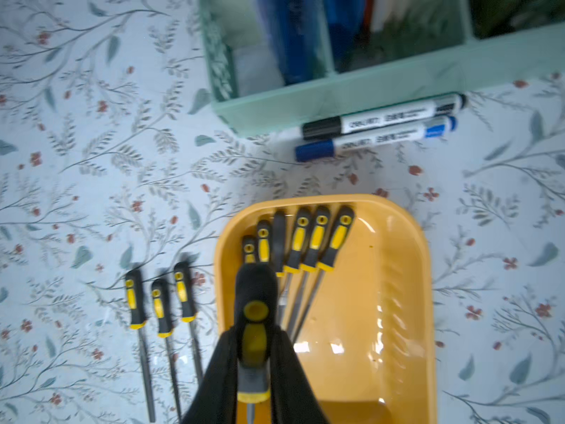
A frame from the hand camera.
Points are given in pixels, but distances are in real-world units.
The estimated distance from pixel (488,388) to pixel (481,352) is 3.5 cm.
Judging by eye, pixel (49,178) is 26.3 cm from the camera.
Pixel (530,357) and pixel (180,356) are 36.0 cm apart.
